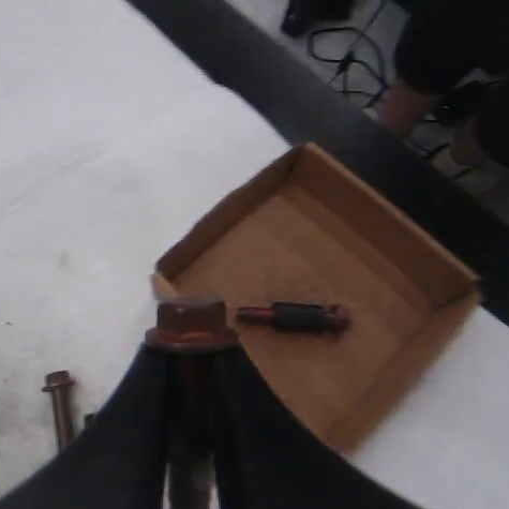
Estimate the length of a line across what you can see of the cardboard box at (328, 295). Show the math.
Physical size ~ 16.3 cm
Opposite edges: (222, 201), (419, 375)
Size in pixels = sqrt((419 - 222)**2 + (375 - 201)**2) = 263 px
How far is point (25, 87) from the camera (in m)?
0.421
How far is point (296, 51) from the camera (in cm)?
142.3
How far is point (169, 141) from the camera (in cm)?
41.4
